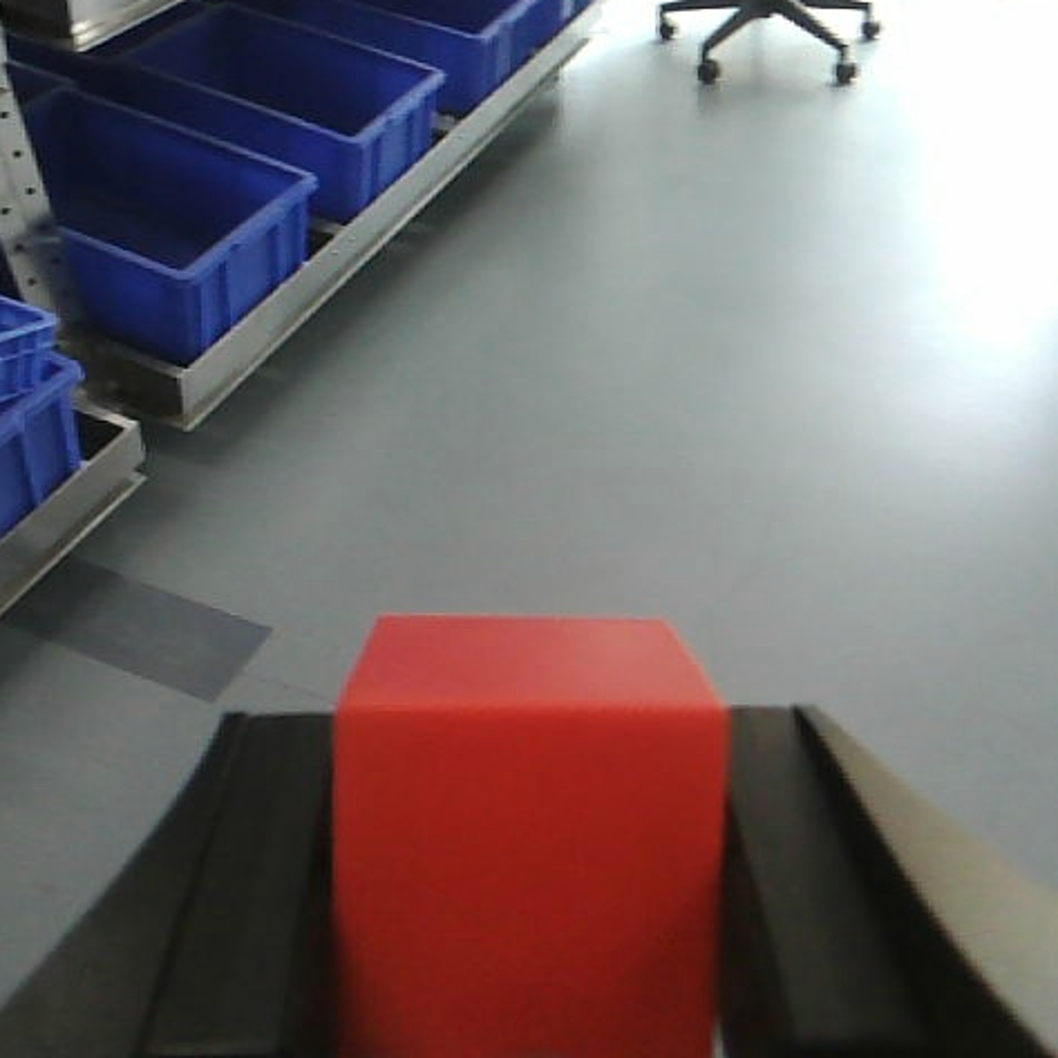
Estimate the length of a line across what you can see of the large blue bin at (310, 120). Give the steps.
Physical span ≈ 52.0 cm
Edges: (127, 62), (421, 155)
Span in pixels = √((421 − 127)² + (155 − 62)²) = 308 px
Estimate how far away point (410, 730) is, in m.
0.09
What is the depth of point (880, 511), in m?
1.62
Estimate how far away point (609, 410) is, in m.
1.84
